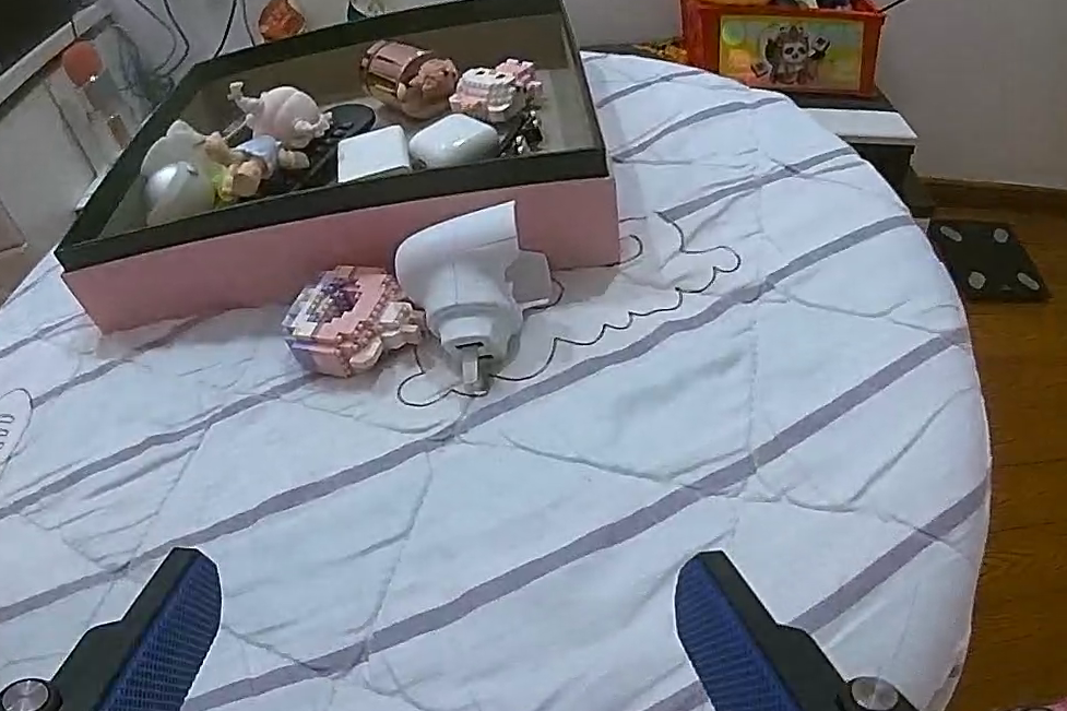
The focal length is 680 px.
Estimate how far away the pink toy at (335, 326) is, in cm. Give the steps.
True size: about 5.3 cm
Opposite edges: (291, 352), (401, 290)
Size in the image = sqrt((401 - 291)^2 + (352 - 290)^2) = 126 px
Depth = focal length * true size / size in the image = 680 * 5.3 / 126 = 28.6 cm
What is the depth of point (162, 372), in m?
0.313
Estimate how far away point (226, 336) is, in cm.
31.9
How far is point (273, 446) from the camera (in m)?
0.270
